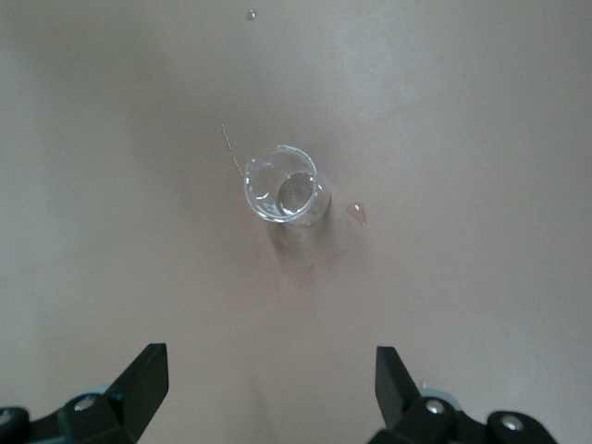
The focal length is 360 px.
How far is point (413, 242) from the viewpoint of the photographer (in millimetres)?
257

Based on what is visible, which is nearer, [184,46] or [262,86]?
[262,86]

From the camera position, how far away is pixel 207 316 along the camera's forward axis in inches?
11.53

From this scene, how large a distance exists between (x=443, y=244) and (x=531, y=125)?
100 mm

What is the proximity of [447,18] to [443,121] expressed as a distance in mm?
78

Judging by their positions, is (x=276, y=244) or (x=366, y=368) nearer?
(x=366, y=368)

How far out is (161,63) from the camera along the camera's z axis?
32.3cm

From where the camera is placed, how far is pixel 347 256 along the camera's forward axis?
0.268 metres

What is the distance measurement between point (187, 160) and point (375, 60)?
0.173 metres

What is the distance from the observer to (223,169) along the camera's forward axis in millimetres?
299

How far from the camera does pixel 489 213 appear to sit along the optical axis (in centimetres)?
24.5

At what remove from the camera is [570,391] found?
8.90 inches

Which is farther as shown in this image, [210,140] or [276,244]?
[210,140]

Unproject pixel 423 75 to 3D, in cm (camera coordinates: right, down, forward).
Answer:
(9.2, -11.0, 26.3)

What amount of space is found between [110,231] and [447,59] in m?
0.313

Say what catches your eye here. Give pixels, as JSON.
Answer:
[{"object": "glass cup", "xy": [287, 185]}]

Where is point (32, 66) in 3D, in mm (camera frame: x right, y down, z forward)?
(-271, -161, 363)

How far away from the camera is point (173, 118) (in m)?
0.315
